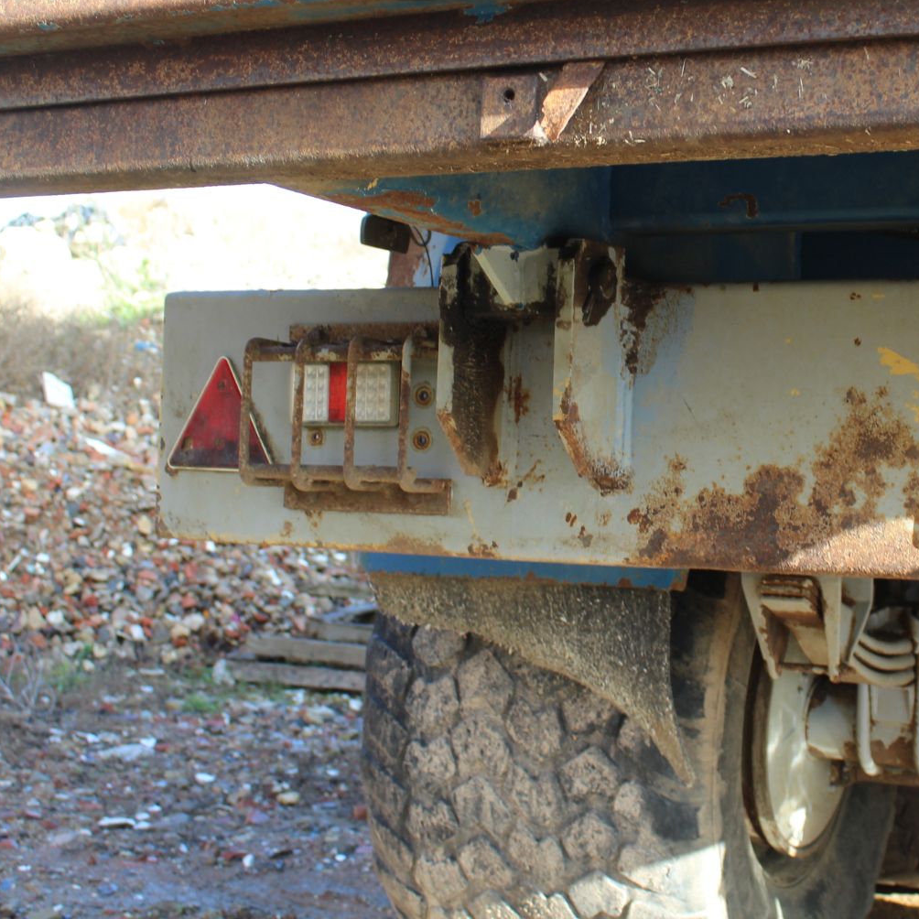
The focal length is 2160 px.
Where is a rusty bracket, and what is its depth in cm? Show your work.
Pixel: (350, 471)
Opposite edges: (309, 328), (374, 510)
Span in the image = √((374 − 309)² + (510 − 328)²) = 193 px
True span ≈ 21.7 cm
Depth = focal length × true span / span in the image = 2160 × 21.7 / 193 = 242.9 cm
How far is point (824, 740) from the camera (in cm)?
279.9
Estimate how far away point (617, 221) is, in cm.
241.6
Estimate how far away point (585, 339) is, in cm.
228.6
